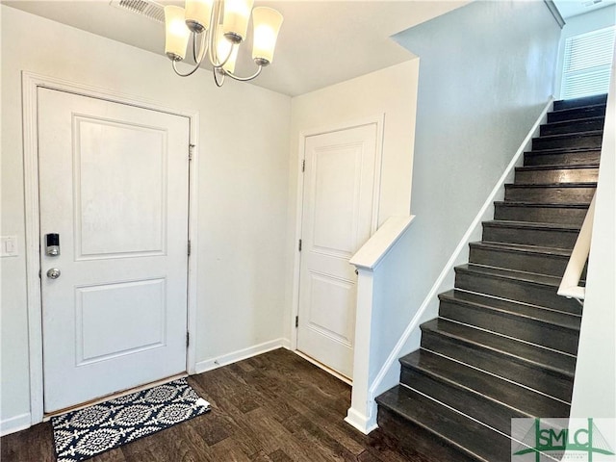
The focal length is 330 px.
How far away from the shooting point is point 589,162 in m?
2.98

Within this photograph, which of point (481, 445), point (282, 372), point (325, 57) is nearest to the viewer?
point (481, 445)

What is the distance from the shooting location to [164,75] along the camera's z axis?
223cm

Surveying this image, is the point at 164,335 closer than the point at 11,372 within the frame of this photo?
No

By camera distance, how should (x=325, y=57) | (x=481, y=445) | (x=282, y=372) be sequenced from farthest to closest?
1. (x=282, y=372)
2. (x=325, y=57)
3. (x=481, y=445)

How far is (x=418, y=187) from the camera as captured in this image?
2170 millimetres

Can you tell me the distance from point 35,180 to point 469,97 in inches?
120

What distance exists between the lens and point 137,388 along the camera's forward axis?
2.31m

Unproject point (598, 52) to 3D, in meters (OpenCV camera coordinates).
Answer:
(3.97, -2.44, 4.45)

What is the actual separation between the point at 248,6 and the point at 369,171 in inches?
54.7

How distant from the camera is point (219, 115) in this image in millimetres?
2523

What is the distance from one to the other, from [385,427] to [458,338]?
769mm

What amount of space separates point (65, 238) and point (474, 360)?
2.69 meters

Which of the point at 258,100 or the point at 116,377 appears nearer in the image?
the point at 116,377

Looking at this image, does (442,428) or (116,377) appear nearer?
(442,428)

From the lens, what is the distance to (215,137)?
8.25 ft

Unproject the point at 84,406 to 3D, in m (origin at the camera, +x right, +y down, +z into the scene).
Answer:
(-1.44, 1.13, 2.09)

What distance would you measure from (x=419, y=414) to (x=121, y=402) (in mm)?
1917

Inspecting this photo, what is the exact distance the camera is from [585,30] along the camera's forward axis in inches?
178

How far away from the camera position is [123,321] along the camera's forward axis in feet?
7.31

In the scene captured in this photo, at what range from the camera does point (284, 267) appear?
10.1 feet

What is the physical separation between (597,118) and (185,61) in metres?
4.04

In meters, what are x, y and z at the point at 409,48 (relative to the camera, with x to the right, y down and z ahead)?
(0.62, -1.11, 1.98)
